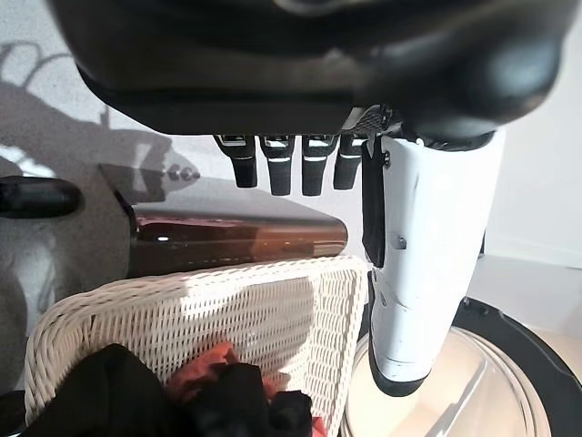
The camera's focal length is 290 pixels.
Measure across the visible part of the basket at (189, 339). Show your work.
Actual size: about 32.2 cm
Edges: (31, 333), (354, 346)
Size in the image = sqrt((354 - 31)^2 + (346 - 333)^2) = 323 px
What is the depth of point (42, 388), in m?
0.178
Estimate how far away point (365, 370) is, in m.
0.526
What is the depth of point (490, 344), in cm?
46.3
